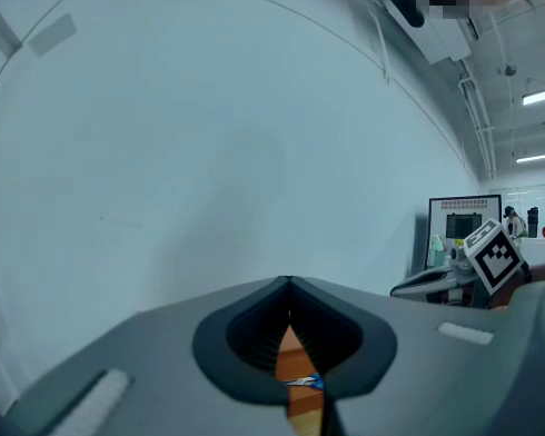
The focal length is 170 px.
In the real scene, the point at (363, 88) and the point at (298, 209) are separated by 78.2 cm, point to point.
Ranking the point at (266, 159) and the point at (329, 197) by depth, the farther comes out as the point at (329, 197).
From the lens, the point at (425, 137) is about 96.5 cm away.
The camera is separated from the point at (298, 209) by 54.8 cm.
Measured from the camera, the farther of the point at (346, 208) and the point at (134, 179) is the point at (346, 208).
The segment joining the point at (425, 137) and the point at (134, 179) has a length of 182.6 cm.
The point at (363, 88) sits 66.2 cm from the camera.
